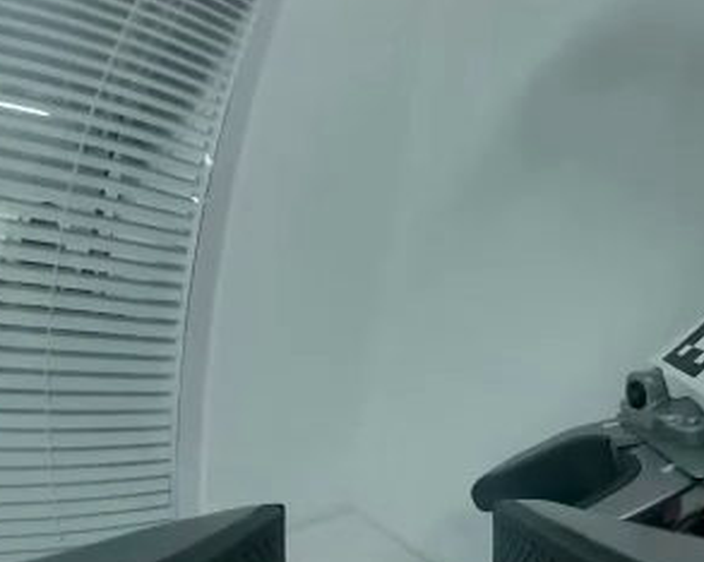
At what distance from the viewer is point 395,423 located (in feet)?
1.83

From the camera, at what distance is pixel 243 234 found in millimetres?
501

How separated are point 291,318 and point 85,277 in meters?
0.28

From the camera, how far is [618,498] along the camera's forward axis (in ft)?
0.39

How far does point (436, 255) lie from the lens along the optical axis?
553 mm

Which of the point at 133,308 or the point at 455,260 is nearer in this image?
the point at 133,308

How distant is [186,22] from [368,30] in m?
0.33

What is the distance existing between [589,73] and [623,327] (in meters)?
0.35

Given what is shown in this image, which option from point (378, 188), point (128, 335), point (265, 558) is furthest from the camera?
point (378, 188)

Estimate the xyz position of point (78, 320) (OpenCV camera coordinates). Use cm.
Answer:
(-32.0, 3.8, 37.9)

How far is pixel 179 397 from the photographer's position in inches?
17.50

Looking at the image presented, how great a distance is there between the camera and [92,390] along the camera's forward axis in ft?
1.26

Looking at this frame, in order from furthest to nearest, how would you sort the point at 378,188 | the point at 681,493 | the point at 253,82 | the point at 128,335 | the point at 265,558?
the point at 378,188 > the point at 253,82 > the point at 128,335 > the point at 681,493 > the point at 265,558

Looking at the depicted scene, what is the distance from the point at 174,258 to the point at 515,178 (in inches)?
18.33

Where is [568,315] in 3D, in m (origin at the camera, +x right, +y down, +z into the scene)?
(0.257, 0.038, 0.384)

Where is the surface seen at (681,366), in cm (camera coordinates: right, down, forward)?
(17.7, 4.2, 14.5)

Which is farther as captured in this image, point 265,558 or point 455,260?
point 455,260

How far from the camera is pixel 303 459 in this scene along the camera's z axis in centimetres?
52.5

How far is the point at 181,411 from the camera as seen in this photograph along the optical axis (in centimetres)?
44.4

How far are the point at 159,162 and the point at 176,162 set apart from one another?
2.1 cm

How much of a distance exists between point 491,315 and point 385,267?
0.22 metres

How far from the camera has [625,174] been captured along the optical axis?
0.36 meters

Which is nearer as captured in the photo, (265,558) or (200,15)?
(265,558)
